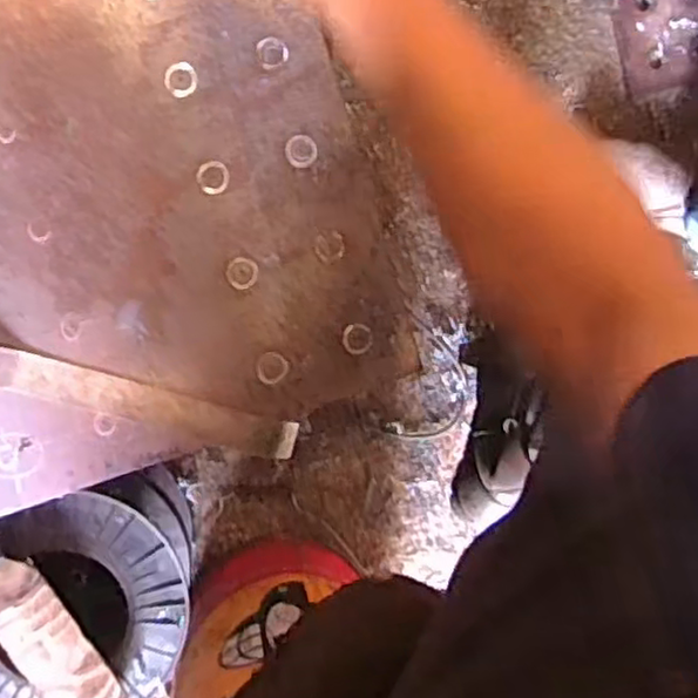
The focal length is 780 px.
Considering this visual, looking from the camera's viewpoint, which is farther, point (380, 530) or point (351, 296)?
point (380, 530)

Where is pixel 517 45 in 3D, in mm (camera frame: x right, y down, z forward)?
(234, -421, 1049)

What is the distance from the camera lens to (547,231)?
1.143 ft

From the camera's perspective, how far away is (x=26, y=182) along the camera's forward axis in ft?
1.902

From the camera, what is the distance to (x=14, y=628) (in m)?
0.775

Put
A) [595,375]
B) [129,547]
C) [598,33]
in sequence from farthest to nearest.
[598,33], [129,547], [595,375]

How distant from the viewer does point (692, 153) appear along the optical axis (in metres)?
1.102

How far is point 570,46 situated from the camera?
42.10 inches

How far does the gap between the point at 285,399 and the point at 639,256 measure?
373 millimetres

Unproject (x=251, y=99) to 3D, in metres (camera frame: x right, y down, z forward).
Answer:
(-0.078, -0.201, 0.605)

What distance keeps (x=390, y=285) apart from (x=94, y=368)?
248 millimetres

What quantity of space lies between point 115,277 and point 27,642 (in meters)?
0.407

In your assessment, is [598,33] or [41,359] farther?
[598,33]

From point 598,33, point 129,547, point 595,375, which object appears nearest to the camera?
point 595,375

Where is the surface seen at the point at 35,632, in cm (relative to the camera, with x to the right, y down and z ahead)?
(-30.9, 27.7, 78.2)

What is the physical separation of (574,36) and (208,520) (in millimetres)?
841

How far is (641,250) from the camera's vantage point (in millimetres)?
334

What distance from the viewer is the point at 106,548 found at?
843 mm

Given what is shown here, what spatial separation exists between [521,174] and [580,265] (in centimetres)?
4.8

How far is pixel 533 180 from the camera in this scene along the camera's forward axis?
1.134ft

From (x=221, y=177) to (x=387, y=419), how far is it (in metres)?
0.561

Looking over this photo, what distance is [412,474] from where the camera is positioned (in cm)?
112.1
